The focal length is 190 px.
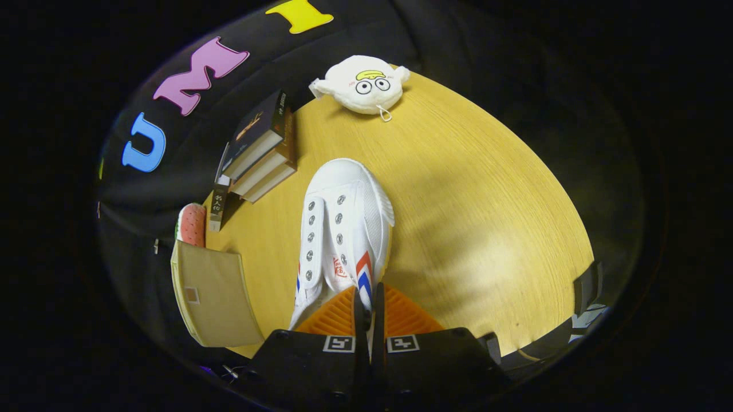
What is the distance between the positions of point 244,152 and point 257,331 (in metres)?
0.43

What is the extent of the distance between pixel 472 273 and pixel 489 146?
0.20 m

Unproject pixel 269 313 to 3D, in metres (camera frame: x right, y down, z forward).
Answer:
(-0.203, 0.227, 0.280)

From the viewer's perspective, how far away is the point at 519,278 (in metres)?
0.15

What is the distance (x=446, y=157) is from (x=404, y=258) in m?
0.17

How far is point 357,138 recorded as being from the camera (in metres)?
0.33

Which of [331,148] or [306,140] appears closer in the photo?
[331,148]

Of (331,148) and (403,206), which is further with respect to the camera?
(331,148)

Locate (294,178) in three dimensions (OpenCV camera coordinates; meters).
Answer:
(-0.162, -0.083, 0.366)

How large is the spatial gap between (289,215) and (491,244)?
33.2cm

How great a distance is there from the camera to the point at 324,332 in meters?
0.08

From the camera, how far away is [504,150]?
0.658 ft

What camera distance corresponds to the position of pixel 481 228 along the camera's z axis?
189mm

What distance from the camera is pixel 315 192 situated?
177 millimetres

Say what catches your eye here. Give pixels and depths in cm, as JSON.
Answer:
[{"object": "white shoe", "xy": [343, 229], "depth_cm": 14.7}]

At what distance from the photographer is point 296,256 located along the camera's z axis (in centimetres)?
29.3

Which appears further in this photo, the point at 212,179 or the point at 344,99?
the point at 212,179

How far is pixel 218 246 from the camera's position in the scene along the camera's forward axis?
0.46 m
